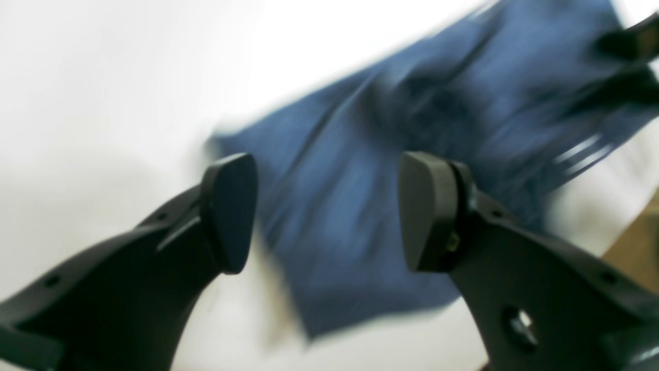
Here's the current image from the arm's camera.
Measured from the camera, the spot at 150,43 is 216 mm away.
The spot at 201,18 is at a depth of 223 mm.
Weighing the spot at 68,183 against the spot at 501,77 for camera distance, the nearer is the spot at 68,183.
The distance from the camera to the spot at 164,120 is 213 mm.
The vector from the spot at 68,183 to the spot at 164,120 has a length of 81 mm.
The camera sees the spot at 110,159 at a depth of 205 mm.
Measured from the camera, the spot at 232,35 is 225 mm away.
